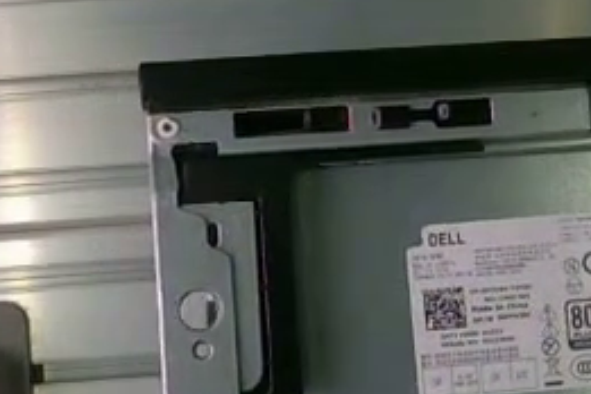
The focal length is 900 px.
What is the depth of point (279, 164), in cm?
20.9
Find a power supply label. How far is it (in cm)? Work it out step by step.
Location: (528, 304)
Edges: (559, 216), (574, 385)
Size in pixels = √((574 - 559)² + (385 - 216)²) = 170 px
Actual size ≈ 4.1 cm
Depth = focal length · actual size / size in pixels = 900 · 4.1 / 170 = 21.7 cm
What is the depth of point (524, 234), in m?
0.218
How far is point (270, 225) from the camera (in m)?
0.205
